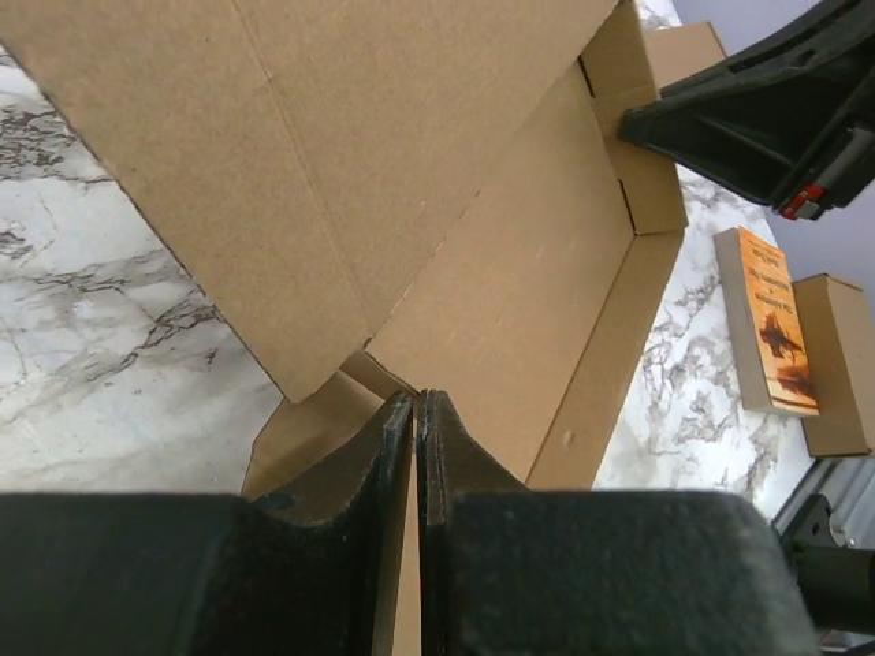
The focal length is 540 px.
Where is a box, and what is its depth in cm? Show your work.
Location: (834, 308)
Edge pixels: (831, 276), (844, 456)
Size in the image = sqrt((844 - 831)**2 + (456 - 276)**2) = 180 px
Actual size ~ 18.1 cm
Depth = focal length * actual size / size in the image = 540 * 18.1 / 180 = 54.3 cm
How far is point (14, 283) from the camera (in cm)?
20.4
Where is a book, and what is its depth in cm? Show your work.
Location: (770, 354)
Edge pixels: (746, 230), (781, 412)
Size in the image = sqrt((781 - 746)**2 + (412 - 230)**2) = 185 px
Actual size ~ 17.9 cm
Depth = focal length * actual size / size in the image = 540 * 17.9 / 185 = 52.2 cm
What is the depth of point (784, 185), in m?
0.243
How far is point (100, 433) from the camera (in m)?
0.207
